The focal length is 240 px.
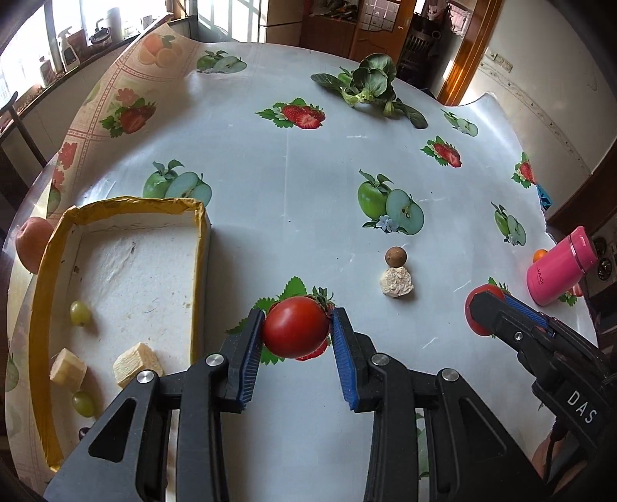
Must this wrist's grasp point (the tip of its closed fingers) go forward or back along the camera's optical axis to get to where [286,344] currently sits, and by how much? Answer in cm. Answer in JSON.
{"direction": "back", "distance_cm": 2.6}

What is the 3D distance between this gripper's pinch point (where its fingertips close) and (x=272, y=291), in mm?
84

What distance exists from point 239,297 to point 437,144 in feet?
1.28

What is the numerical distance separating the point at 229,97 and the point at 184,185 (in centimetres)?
15.5

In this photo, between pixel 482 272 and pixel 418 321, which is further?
pixel 482 272

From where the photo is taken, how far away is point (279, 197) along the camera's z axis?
9.82 inches

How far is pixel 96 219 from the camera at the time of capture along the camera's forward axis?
19.3cm

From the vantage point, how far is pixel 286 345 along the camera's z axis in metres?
0.10

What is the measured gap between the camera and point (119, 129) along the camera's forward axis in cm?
24.7

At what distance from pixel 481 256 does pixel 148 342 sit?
15.62 inches

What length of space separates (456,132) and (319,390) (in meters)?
0.51

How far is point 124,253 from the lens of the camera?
205 mm

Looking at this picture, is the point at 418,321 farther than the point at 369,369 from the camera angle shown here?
Yes

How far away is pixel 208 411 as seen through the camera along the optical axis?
2.15 inches

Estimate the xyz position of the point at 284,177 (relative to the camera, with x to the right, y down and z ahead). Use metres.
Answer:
(-0.014, -0.086, 0.257)

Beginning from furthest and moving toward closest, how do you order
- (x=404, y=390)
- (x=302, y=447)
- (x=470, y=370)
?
(x=470, y=370)
(x=302, y=447)
(x=404, y=390)

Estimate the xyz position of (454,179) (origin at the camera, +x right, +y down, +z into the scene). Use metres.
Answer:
(0.250, -0.117, 0.303)

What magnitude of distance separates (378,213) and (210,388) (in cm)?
24.5

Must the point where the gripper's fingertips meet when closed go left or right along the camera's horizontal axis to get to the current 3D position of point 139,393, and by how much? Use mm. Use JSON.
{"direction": "left", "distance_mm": 51}

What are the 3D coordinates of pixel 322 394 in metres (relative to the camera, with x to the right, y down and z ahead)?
(0.021, 0.117, 0.172)

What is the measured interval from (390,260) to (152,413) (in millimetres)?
225

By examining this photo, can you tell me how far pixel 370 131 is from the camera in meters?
0.31

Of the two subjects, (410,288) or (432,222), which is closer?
(410,288)

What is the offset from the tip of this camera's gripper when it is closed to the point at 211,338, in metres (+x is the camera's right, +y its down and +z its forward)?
(-0.073, 0.037, 0.054)

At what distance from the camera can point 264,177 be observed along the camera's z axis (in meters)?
0.25

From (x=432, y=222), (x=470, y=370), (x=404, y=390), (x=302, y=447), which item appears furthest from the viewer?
(x=432, y=222)

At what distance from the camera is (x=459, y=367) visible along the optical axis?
0.18m
